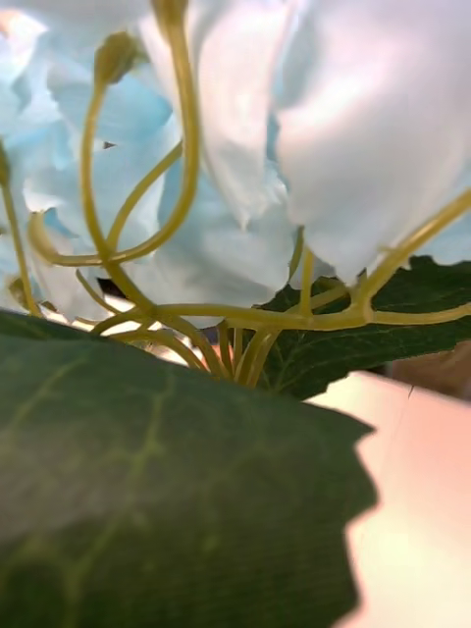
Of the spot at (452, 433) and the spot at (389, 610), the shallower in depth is the spot at (389, 610).
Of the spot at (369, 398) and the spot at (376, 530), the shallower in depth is the spot at (376, 530).
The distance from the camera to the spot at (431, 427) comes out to 43.0cm.
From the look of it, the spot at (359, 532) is 38.4cm from the camera.
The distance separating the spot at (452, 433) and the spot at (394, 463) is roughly 7.3cm.
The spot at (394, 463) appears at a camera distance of 41.6cm.
